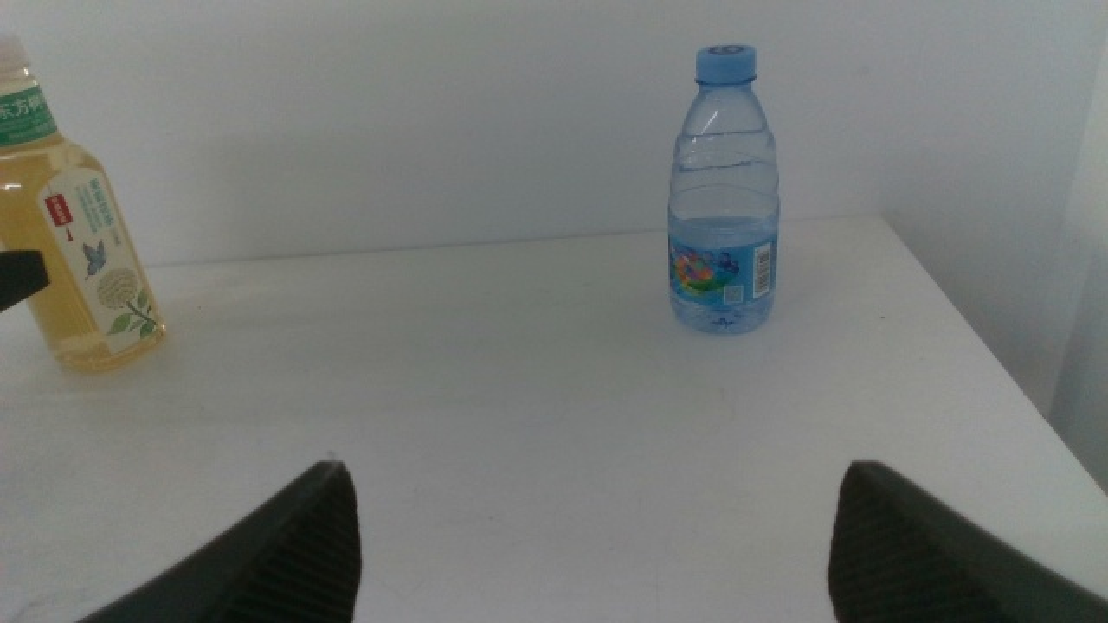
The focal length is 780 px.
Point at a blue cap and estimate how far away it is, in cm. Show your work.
Location: (724, 61)
Endpoints: (696, 64), (755, 64)
Span in pixels = 755 − 696 = 59 px
Actual span ≈ 3.1 cm
Distance from the camera = focal length × actual span ÷ span in pixels = 780 × 3.1 ÷ 59 = 41.0 cm
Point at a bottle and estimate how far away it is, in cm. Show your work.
Location: (724, 205)
Endpoints: (723, 45), (723, 333)
Span in pixels = 333 − 45 = 288 px
Actual span ≈ 16.6 cm
Distance from the camera = focal length × actual span ÷ span in pixels = 780 × 16.6 ÷ 288 = 45.0 cm
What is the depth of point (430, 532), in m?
0.356
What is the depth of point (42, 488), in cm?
41.1
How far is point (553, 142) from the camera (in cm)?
60.4
